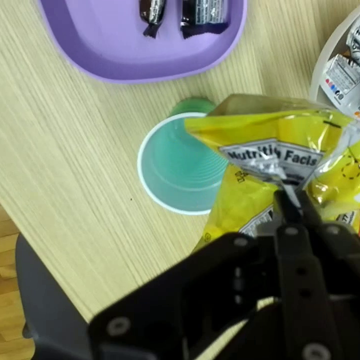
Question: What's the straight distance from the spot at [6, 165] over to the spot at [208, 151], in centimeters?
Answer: 22.9

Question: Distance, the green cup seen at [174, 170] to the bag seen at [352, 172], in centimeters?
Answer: 21.7

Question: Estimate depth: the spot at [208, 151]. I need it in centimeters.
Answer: 39.9

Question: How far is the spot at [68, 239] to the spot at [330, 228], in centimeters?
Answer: 41.1

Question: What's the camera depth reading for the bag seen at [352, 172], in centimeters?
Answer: 15.9

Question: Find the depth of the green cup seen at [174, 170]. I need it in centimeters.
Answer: 35.9

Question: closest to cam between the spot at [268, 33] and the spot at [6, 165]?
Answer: spot at [268, 33]

